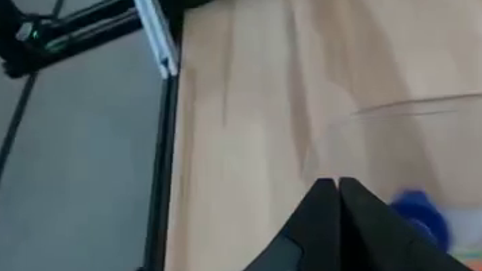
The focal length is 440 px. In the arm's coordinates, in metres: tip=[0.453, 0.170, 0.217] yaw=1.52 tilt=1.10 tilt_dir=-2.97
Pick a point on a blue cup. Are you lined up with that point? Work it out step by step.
Blue cup: pixel (420, 215)
Spot straight below the gripper: below the image
Error right in the image ≈ 0.005 m
Error up in the image ≈ 0.084 m
Image right, in the arm's axes = (cos(yaw), sin(yaw)) = (cos(1.52), sin(1.52)) = (0.051, 0.999)
Image up, in the arm's axes = (-sin(yaw), cos(yaw)) = (-0.999, 0.051)
Move = error right · image right + error up · image up = 0.005 · (0.051, 0.999) + 0.084 · (-0.999, 0.051) = (-0.084, 0.009) m
Goal = tip + move = (0.453, 0.170) + (-0.084, 0.009) = (0.369, 0.179) m
Distance to move = √((-0.084)² + 0.009²) = 0.084 m
Lined up (within 0.02 m)? 0.084 ≥ 0.02, so no
